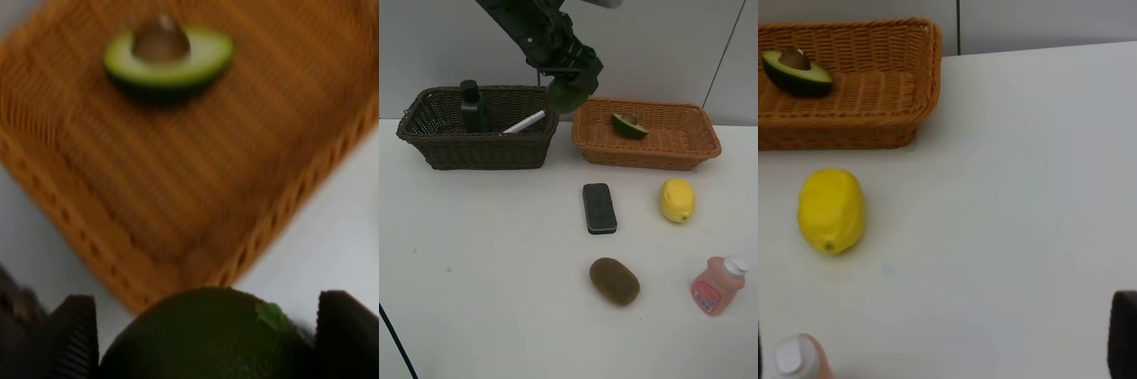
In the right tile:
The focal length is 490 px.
In which direction and by how much should the end effector translate sideways to align with the lemon at <831, 210> (cm)? Answer: left: 7.6 centimeters
What distance is the orange basket at <819, 136> from the robot's fingertips (cm)? Answer: roughly 42.2 centimeters
How far past the fingertips, in the pointing direction, is the lemon at <831, 210> (cm)? Answer: roughly 28.7 centimeters
